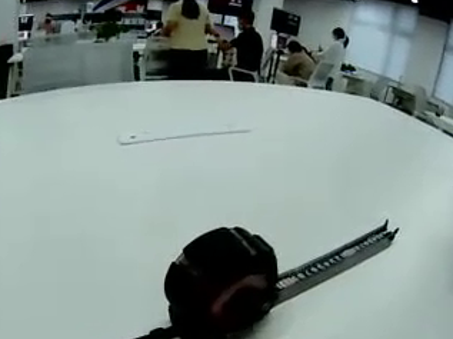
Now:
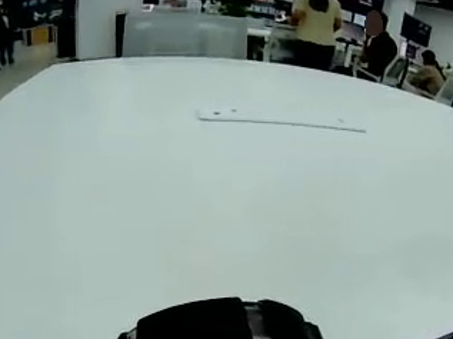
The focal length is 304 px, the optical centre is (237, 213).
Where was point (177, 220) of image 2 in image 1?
[142, 218]
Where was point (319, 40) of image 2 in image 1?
[192, 46]
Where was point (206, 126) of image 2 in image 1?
[126, 150]
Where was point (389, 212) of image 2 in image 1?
[280, 186]
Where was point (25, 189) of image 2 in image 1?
[9, 221]
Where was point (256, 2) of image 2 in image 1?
[126, 14]
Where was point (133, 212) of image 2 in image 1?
[108, 219]
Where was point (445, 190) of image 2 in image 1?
[321, 163]
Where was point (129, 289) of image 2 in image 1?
[132, 265]
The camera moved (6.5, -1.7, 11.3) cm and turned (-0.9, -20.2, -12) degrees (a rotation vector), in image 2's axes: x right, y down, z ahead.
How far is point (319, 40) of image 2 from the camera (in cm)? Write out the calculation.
Match in image 1: (192, 46)
Lens distortion: too large to triangulate
Depth ≈ 258.3 cm
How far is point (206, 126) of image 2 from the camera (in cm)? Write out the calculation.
Match in image 1: (126, 150)
Lens distortion: too large to triangulate
Depth ≈ 42.0 cm
